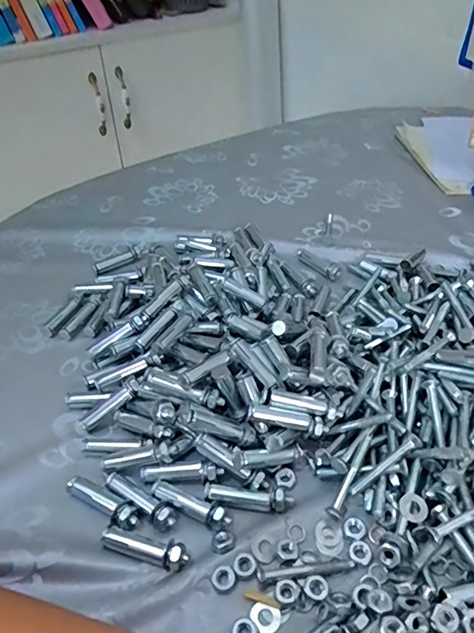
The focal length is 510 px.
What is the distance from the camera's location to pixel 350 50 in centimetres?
127.6

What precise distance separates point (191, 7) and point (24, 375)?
1.260m

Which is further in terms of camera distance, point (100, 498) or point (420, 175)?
point (420, 175)

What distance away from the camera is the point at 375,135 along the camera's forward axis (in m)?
0.746

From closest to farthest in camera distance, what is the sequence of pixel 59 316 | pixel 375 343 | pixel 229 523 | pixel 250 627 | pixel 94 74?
1. pixel 250 627
2. pixel 229 523
3. pixel 375 343
4. pixel 59 316
5. pixel 94 74

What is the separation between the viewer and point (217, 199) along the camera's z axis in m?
0.637

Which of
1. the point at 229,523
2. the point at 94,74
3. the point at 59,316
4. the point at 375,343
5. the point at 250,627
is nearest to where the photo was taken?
the point at 250,627

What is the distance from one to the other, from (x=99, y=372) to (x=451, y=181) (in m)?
0.490

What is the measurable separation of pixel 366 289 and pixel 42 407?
29.7 centimetres

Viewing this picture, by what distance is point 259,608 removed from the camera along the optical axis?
279 mm

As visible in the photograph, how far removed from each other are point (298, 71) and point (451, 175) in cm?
81.7

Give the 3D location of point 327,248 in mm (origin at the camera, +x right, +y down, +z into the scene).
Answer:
(96, -73, 537)

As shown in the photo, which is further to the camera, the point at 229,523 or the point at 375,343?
the point at 375,343

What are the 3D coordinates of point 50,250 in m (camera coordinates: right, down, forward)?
(-0.206, -0.073, 0.559)

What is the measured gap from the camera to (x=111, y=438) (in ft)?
1.207

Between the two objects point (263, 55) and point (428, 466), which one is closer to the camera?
point (428, 466)

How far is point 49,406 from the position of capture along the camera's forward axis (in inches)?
15.37

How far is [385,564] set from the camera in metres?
0.292

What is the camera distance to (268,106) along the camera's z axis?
1.372 m

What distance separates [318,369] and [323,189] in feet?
1.168

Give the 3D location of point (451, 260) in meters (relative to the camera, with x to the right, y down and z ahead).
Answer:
(0.213, -0.055, 0.502)

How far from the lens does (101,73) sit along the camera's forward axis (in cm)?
122.7

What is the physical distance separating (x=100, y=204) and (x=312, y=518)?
470 mm
